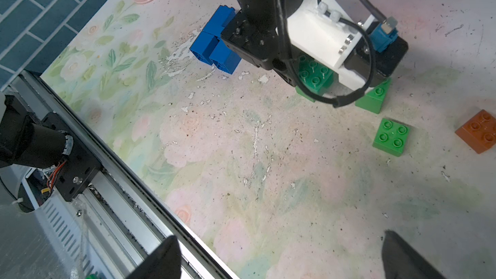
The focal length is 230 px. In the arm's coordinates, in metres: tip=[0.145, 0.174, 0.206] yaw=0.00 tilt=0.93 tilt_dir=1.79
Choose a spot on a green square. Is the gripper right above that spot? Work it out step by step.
Green square: pixel (391, 135)
Spot straight below the gripper: (322, 231)
Gap right in the picture: about 0.088 m
Gap up in the picture: about 0.096 m
Picture right, in the arm's axes = (cos(yaw), sin(yaw)) = (cos(0.00), sin(0.00)) = (1.000, 0.000)
Picture up, in the arm's axes = (-sin(yaw), cos(yaw)) = (0.000, 1.000)
Move = gap right * picture right + gap up * picture up = 0.088 * (1.000, 0.000) + 0.096 * (0.000, 1.000) = (0.088, 0.096) m
New position = tip + move = (0.145, 0.174) + (0.088, 0.096) = (0.233, 0.270) m
Distance to move = sqrt(0.088^2 + 0.096^2) = 0.130 m
Lined up (within 0.02 m)? 0.130 >= 0.02, so no
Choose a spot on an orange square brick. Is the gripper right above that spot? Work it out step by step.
Orange square brick: pixel (482, 131)
Spot straight below the gripper: (322, 231)
Gap right in the picture: about 0.177 m
Gap up in the picture: about 0.093 m
Picture right, in the arm's axes = (cos(yaw), sin(yaw)) = (cos(0.00), sin(0.00)) = (1.000, 0.000)
Picture up, in the arm's axes = (-sin(yaw), cos(yaw)) = (0.000, 1.000)
Move = gap right * picture right + gap up * picture up = 0.177 * (1.000, 0.000) + 0.093 * (0.000, 1.000) = (0.177, 0.093) m
New position = tip + move = (0.145, 0.174) + (0.177, 0.093) = (0.322, 0.267) m
Distance to move = sqrt(0.177^2 + 0.093^2) = 0.200 m
Lined up (within 0.02 m)? 0.200 >= 0.02, so no
